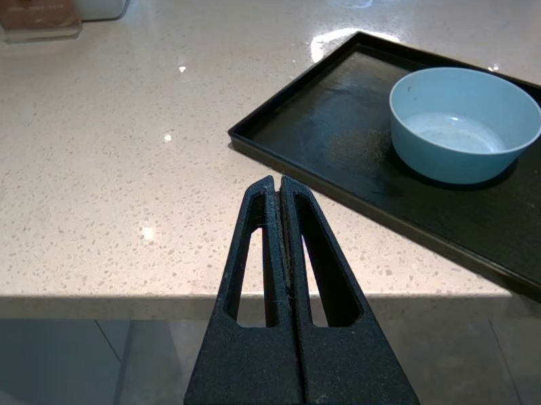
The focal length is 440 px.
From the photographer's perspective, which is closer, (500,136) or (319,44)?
(500,136)

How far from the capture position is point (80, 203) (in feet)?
1.238

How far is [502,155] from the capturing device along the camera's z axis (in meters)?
0.352

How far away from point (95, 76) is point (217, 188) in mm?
242

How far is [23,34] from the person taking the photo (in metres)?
0.571

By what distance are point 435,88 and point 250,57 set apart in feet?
0.725

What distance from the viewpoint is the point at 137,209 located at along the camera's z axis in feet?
1.227

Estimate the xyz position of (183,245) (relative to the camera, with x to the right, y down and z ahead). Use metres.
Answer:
(-0.071, 0.035, 0.350)

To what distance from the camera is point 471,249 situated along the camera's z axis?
33.7cm

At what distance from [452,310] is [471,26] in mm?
423

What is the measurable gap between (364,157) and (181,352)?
89.8 centimetres

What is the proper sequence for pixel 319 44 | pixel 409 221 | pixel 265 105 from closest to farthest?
pixel 409 221 → pixel 265 105 → pixel 319 44

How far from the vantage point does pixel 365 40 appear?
21.63 inches

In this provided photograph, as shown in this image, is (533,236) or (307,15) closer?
(533,236)

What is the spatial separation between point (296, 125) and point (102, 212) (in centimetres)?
20.2

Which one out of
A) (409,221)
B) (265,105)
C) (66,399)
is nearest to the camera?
(409,221)

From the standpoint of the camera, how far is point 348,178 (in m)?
0.396

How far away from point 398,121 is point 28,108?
381 mm

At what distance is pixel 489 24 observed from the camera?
23.86 inches

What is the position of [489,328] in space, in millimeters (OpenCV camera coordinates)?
(576, 336, 1210)

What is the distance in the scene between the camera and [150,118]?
0.460 m

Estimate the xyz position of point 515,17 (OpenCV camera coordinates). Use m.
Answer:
(0.322, -0.244, 0.618)

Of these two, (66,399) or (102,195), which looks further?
(66,399)
